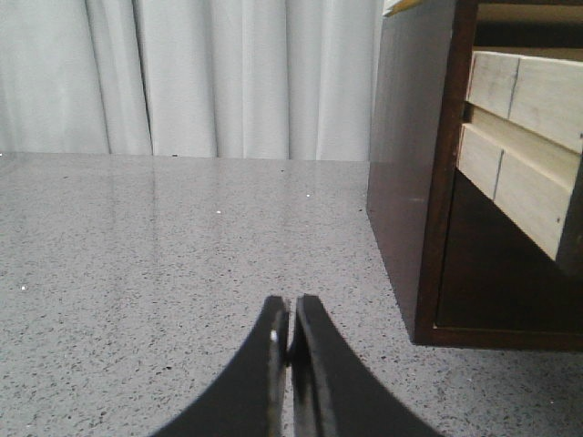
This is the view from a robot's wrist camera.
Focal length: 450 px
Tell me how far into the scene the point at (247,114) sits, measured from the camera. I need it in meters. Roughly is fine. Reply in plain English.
Roughly 0.71 meters.
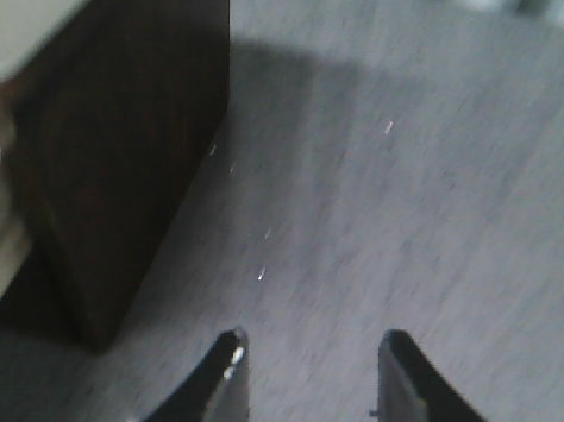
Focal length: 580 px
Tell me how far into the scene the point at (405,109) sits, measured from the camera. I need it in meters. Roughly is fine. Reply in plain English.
Roughly 0.54 meters.
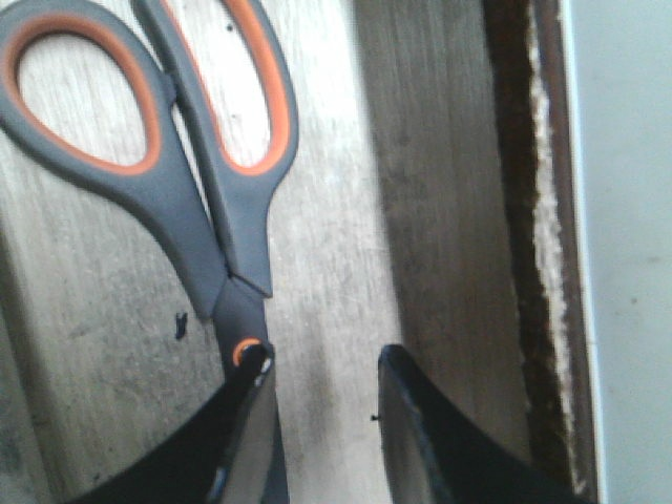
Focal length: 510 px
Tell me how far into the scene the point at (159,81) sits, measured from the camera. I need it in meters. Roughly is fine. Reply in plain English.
Roughly 0.16 meters.
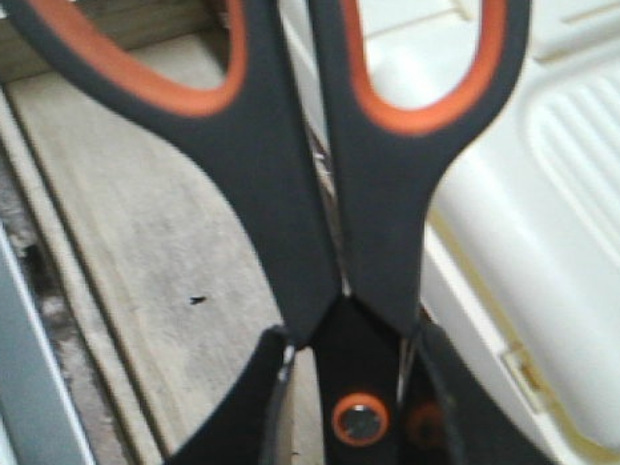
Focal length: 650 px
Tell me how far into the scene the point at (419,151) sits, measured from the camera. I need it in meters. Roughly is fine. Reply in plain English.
Roughly 0.10 meters.
